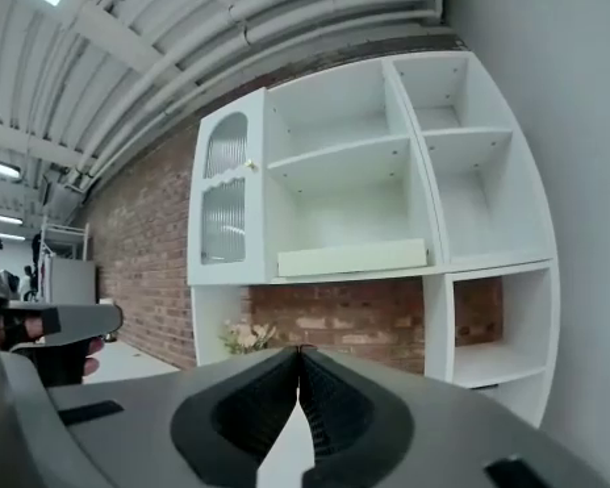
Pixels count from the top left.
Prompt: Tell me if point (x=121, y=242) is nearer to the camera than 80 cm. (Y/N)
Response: N.

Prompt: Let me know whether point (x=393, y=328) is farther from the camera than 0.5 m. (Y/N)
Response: Y.

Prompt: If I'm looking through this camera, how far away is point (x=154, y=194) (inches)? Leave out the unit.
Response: 50.1

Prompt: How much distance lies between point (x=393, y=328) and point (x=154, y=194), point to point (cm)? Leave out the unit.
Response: 172.7

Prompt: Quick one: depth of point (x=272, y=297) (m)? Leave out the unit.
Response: 0.820

